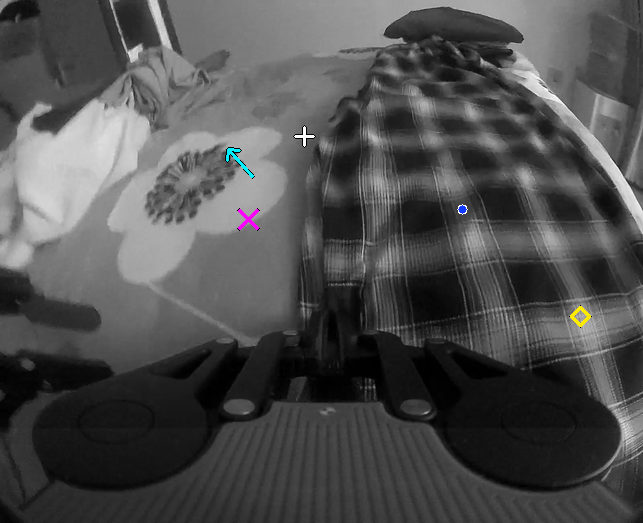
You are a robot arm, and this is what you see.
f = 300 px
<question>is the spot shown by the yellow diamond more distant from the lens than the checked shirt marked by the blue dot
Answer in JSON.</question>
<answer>{"value": false}</answer>
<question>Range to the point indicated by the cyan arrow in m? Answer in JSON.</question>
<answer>{"value_m": 0.331}</answer>
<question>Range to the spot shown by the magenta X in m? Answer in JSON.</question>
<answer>{"value_m": 0.232}</answer>
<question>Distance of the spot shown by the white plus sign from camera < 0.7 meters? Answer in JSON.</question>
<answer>{"value": true}</answer>
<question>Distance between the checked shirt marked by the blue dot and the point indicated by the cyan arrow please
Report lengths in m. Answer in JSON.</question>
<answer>{"value_m": 0.274}</answer>
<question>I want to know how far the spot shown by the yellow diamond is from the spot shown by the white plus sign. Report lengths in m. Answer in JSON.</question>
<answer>{"value_m": 0.303}</answer>
